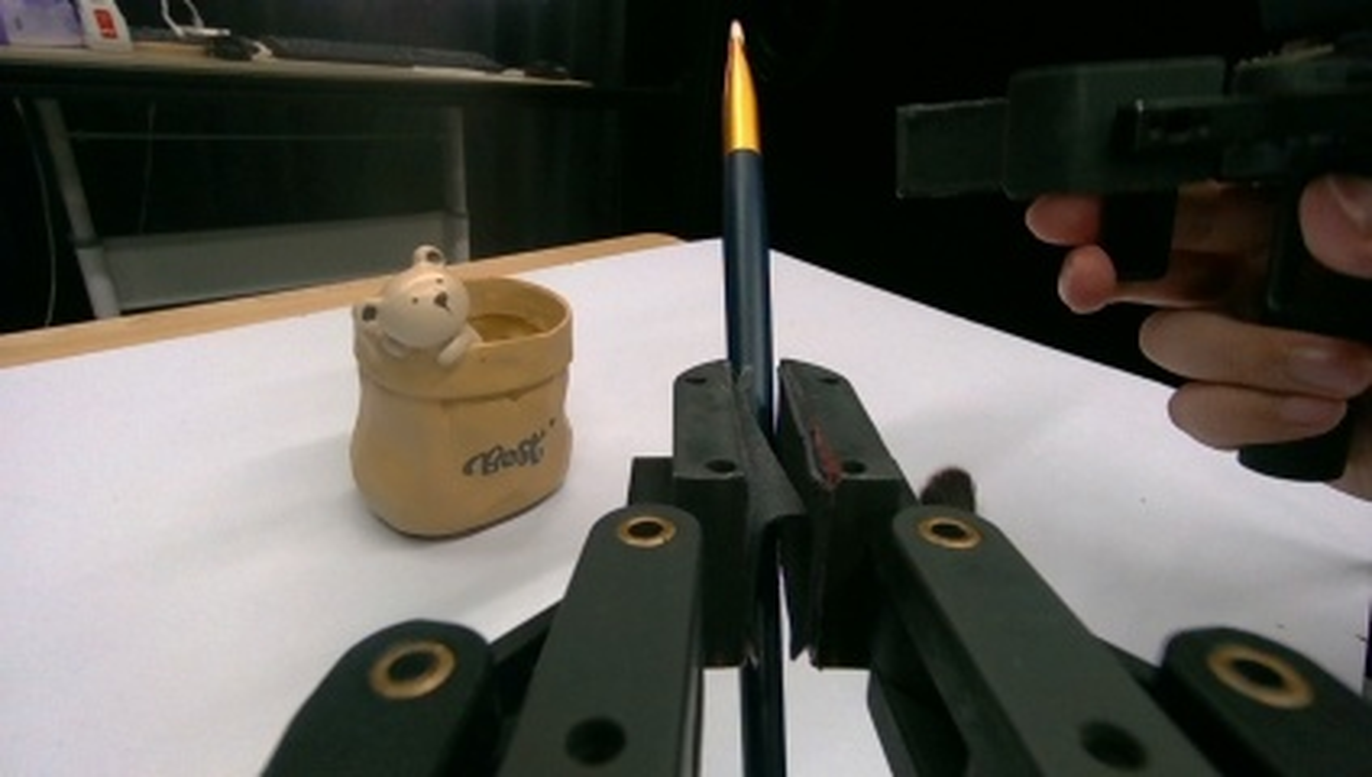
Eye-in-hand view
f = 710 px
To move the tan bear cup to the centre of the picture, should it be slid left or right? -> Right
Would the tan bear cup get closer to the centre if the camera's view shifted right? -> No
